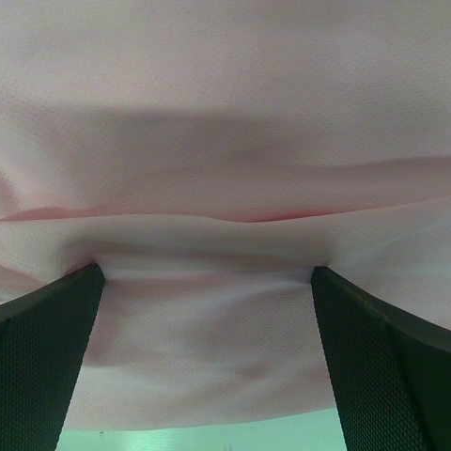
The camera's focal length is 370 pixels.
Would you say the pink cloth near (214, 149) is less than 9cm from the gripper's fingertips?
yes

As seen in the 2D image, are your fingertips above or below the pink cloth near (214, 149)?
below

